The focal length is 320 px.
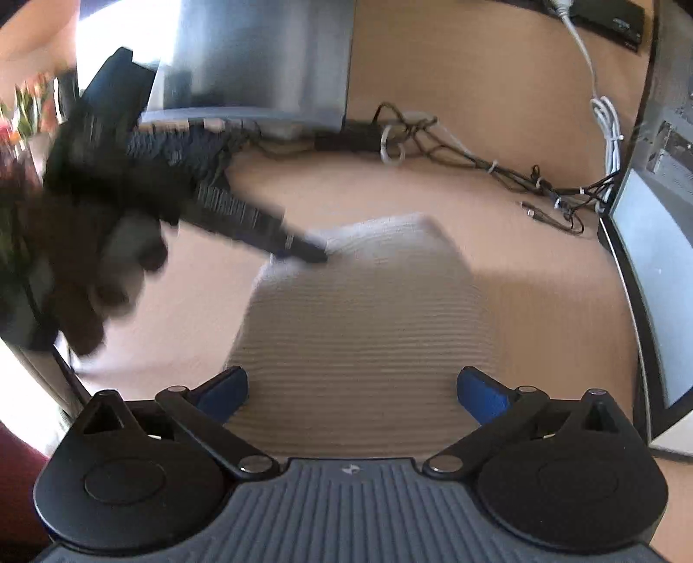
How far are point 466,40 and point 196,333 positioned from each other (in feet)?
1.707

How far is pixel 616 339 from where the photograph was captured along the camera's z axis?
238mm

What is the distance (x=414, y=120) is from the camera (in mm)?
441

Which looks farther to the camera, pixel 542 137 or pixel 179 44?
pixel 542 137

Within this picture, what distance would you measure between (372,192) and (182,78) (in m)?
0.344

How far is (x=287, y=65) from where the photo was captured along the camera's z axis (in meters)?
0.311

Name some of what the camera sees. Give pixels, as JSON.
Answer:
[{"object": "garment", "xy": [368, 312]}]

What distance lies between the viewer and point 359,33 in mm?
411

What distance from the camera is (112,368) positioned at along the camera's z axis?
0.663ft

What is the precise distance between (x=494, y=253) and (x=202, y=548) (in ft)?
1.143

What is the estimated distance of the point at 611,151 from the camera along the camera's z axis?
0.339 meters

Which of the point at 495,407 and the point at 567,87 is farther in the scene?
the point at 567,87

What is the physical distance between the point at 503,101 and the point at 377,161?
0.226 metres

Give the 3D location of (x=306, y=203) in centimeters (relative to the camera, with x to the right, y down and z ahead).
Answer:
(-5.0, -10.8, 37.6)

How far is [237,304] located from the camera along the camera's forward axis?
0.259m

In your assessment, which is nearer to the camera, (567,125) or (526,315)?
(526,315)

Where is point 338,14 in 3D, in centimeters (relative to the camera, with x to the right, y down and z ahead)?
(-1.0, -29.8, 25.3)

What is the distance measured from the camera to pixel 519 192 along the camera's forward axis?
438 millimetres
